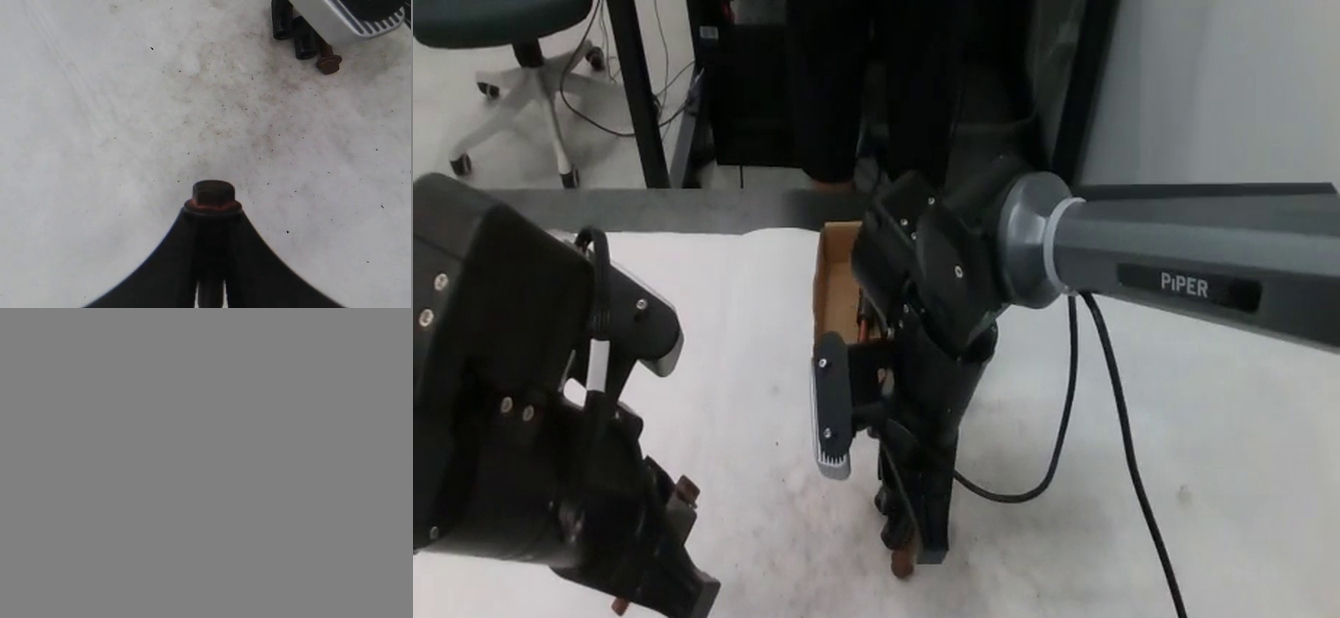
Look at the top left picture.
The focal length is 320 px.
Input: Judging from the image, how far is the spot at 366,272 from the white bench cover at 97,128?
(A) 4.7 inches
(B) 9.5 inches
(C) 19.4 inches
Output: B
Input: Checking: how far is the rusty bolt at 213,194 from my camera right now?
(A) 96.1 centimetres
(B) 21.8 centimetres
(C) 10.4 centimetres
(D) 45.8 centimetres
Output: C
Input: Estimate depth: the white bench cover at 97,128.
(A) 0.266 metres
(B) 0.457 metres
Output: A
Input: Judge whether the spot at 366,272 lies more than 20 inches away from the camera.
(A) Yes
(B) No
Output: B
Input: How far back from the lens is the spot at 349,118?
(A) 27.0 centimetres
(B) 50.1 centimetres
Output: A
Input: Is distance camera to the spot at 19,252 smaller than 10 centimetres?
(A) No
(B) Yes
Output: A
